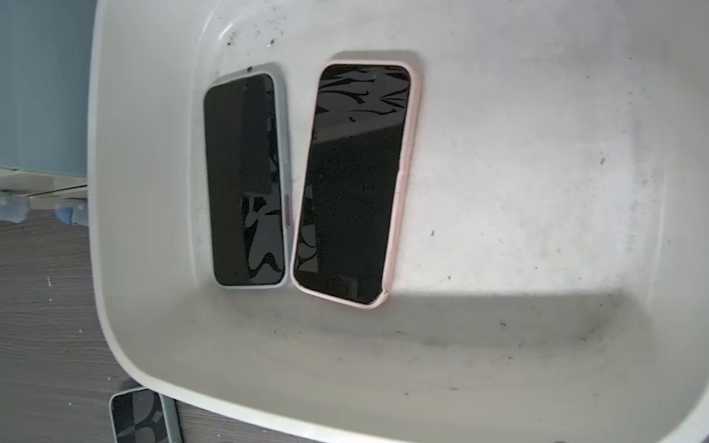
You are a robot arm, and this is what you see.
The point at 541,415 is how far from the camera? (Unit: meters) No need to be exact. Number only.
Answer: 0.18
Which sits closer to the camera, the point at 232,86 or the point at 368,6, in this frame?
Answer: point at 368,6
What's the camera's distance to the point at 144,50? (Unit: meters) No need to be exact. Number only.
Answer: 0.31
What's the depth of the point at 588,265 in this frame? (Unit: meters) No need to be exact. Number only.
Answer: 0.21
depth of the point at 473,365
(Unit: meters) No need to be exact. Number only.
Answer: 0.23
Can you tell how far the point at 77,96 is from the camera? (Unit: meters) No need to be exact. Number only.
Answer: 0.31
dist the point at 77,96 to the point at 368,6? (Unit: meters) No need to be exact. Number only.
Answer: 0.21
